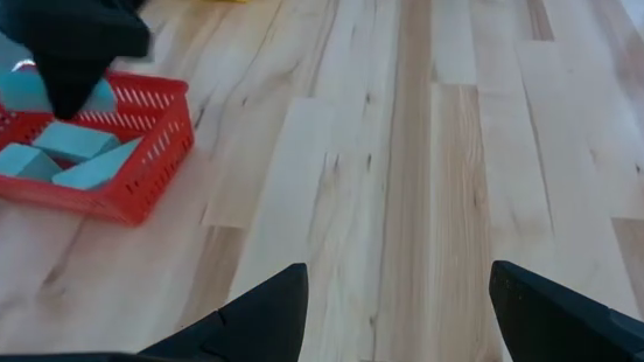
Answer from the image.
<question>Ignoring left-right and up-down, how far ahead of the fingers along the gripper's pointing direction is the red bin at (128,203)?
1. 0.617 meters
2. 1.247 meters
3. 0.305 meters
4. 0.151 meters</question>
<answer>4. 0.151 meters</answer>
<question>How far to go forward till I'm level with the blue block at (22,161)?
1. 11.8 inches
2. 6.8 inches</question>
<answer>2. 6.8 inches</answer>
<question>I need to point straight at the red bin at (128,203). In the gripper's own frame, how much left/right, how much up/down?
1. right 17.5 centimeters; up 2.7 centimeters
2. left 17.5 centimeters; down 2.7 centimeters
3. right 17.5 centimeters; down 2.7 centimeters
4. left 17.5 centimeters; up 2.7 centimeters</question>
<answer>2. left 17.5 centimeters; down 2.7 centimeters</answer>
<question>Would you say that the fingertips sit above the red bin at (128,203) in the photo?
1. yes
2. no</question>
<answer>2. no</answer>
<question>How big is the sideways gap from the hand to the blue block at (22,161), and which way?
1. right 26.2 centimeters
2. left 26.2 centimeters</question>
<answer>2. left 26.2 centimeters</answer>
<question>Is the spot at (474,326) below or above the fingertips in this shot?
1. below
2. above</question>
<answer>1. below</answer>
